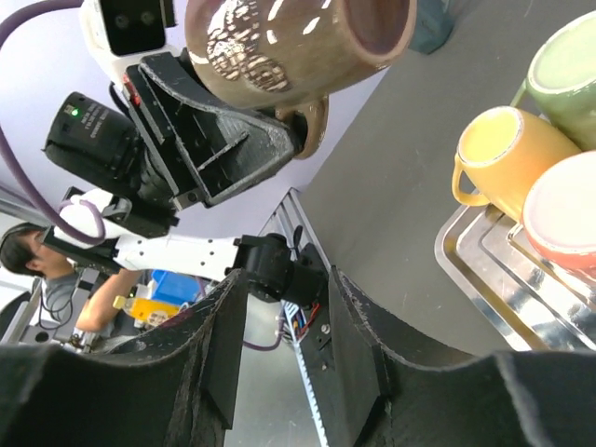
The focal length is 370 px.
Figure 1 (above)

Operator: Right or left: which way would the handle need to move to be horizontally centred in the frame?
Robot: left
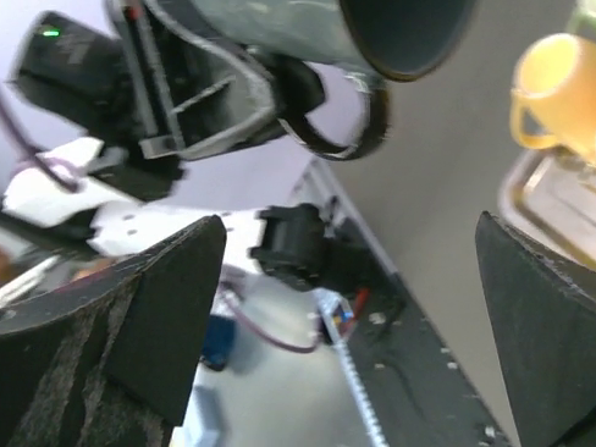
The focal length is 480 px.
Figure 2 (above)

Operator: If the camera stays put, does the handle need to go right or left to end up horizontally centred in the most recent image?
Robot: left
